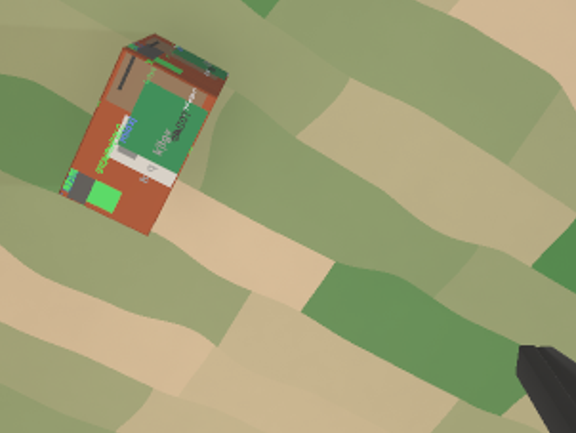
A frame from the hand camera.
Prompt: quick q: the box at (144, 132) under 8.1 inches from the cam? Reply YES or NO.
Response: NO

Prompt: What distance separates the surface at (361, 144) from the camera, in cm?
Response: about 35.4 centimetres

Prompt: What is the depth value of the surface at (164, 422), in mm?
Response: about 416 millimetres

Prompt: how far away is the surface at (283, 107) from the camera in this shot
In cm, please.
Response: about 34.6 centimetres

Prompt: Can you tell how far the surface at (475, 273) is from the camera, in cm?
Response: about 38.3 centimetres

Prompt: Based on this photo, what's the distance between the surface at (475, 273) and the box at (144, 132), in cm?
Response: about 21.9 centimetres

